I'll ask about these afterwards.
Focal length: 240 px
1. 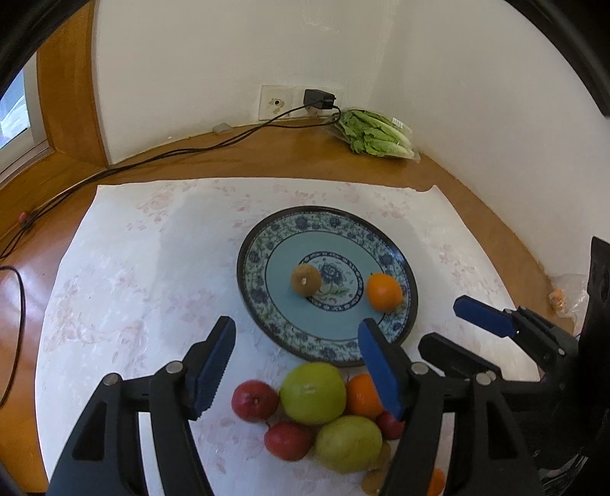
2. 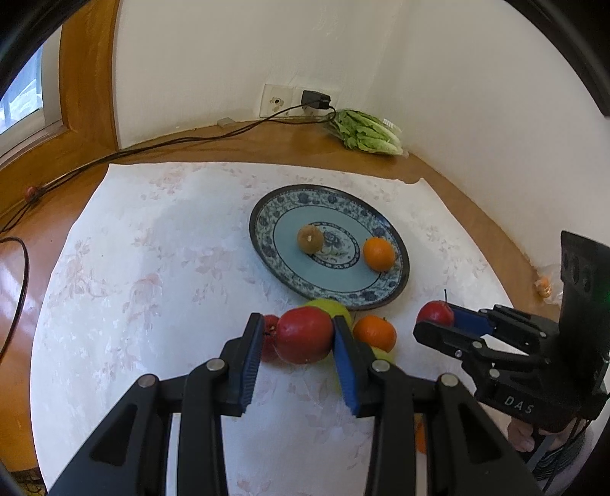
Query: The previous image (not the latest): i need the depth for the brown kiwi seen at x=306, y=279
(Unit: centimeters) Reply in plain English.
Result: Maybe 19.2 centimeters.
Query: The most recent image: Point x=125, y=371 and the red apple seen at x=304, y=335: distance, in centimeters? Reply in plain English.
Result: Roughly 13.7 centimeters.
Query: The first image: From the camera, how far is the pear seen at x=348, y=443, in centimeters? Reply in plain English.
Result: Estimated at 10.6 centimeters.
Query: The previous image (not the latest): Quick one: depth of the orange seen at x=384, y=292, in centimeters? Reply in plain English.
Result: 19.4 centimeters or so.
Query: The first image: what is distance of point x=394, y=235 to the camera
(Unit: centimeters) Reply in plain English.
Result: About 29.1 centimeters.
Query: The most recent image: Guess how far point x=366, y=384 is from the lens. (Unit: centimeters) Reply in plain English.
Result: It's roughly 7.2 centimeters from the lens.
